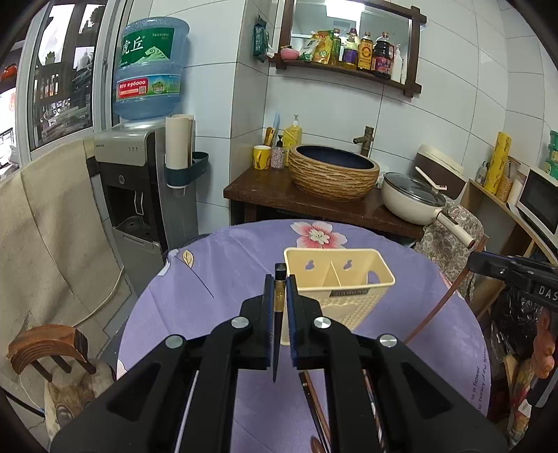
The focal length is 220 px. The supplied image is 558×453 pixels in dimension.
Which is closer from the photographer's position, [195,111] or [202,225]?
[195,111]

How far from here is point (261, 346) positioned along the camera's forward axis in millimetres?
71

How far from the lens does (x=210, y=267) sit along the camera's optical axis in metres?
0.433

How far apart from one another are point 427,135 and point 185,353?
1286 millimetres

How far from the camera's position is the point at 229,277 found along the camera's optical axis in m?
0.417

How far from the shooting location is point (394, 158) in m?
0.999

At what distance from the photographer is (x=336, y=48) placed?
2.356 ft

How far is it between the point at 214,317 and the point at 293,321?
30.5cm

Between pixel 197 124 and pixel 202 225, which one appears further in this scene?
pixel 202 225

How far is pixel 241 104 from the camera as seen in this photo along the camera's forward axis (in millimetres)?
739

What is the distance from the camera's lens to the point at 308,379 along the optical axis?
25.8 centimetres

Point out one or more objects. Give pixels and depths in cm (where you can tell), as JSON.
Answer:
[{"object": "cream utensil holder", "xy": [340, 279], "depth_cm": 31.6}, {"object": "dark chopstick", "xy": [279, 314]}]

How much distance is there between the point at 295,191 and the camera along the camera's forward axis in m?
0.828

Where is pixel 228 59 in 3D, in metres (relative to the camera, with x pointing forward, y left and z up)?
(0.580, 0.180, 0.595)

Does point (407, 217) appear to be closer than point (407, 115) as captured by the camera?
Yes

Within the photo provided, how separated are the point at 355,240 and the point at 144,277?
919mm

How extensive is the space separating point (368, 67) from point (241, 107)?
61.9 cm

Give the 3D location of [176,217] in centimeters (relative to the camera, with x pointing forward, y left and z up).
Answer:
(79.2, 41.0, 3.1)
